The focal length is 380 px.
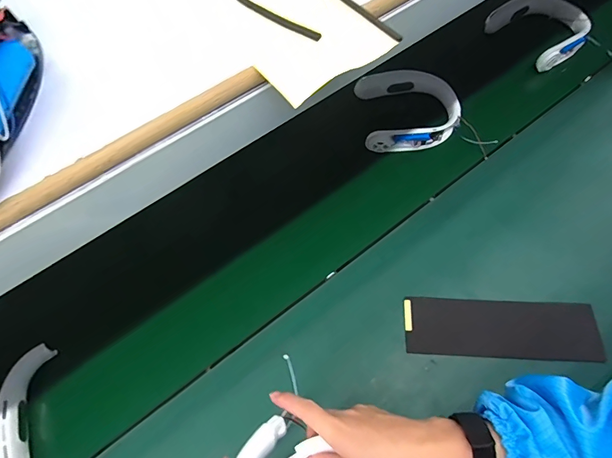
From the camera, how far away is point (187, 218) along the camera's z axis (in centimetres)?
86.0

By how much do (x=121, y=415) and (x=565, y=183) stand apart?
146.5 centimetres

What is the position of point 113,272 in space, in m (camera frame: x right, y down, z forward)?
(-0.386, 0.089, 0.796)

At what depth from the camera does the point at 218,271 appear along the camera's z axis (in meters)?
0.883

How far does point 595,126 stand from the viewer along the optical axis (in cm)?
113.3

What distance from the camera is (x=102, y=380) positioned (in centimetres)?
73.9

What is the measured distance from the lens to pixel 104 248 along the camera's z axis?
789 millimetres

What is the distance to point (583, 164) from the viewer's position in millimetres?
1222

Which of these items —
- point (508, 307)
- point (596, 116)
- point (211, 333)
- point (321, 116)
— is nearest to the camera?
point (508, 307)

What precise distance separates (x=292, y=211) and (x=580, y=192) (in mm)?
1068

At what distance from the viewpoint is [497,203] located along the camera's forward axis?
76.5 cm

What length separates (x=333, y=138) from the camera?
2.548ft

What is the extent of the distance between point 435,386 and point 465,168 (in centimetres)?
44.3

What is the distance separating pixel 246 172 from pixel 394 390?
53.5 cm

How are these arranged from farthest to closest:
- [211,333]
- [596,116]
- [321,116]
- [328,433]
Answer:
[596,116], [211,333], [321,116], [328,433]

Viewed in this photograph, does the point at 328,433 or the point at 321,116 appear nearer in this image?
the point at 328,433

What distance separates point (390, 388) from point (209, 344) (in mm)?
440

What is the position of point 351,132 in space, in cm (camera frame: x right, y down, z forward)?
(9.6, -20.2, 79.5)

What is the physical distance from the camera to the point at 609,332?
22.66 inches

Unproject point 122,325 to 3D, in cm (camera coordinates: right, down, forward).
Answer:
(-36.6, 19.3, 78.7)

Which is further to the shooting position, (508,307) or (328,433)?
(508,307)

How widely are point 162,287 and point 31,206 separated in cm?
64.9

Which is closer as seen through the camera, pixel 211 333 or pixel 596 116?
pixel 211 333
